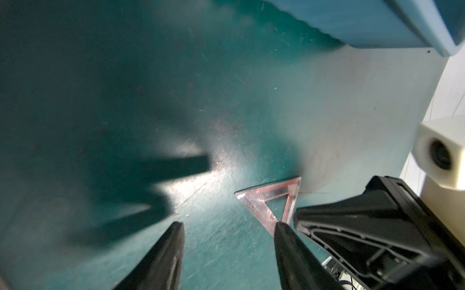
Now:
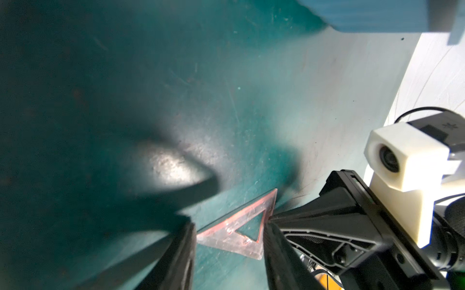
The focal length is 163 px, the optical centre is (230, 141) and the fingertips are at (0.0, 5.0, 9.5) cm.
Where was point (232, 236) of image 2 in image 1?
[262, 207]
